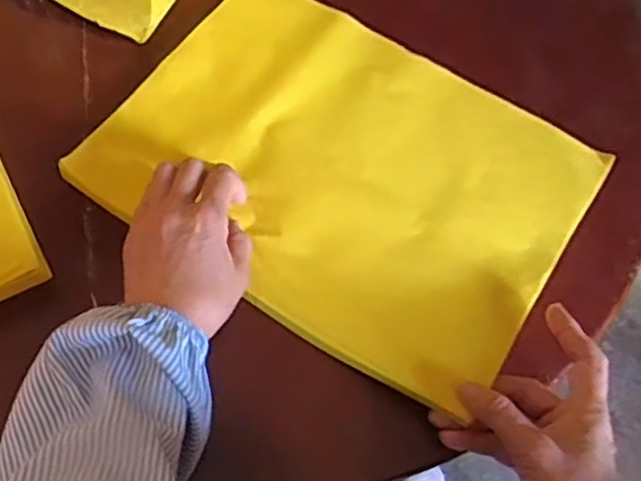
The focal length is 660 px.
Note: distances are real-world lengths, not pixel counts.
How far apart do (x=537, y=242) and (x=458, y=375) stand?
5.37 inches

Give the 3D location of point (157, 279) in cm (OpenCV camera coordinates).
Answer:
(-10.7, 2.6, 41.8)

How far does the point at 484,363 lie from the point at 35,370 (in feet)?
0.996

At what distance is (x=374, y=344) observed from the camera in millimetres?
483

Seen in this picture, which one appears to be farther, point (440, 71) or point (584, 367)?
point (440, 71)

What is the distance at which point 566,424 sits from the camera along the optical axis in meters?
0.435

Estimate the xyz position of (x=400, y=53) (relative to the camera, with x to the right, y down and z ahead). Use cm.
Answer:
(6.4, -15.9, 59.9)

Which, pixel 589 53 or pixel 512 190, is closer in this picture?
pixel 512 190

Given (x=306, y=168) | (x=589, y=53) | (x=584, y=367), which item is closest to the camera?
(x=584, y=367)

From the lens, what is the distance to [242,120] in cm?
55.0

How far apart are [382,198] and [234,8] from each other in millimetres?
220

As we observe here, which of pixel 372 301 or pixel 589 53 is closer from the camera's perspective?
pixel 372 301

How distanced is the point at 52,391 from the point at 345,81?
1.170 ft

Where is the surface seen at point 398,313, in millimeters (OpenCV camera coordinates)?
(55, 55, 501)

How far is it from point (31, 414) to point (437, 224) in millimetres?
336

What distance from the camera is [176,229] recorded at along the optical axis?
0.429m

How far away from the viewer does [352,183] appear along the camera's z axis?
54.7 cm

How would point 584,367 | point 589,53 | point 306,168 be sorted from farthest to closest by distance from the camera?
1. point 589,53
2. point 306,168
3. point 584,367

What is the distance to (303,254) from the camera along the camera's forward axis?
0.508m

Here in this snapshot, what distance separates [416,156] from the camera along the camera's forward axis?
1.842 ft

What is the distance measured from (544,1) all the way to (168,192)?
16.15 inches

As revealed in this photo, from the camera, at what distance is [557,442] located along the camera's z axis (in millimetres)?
427

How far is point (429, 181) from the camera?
55.7 centimetres
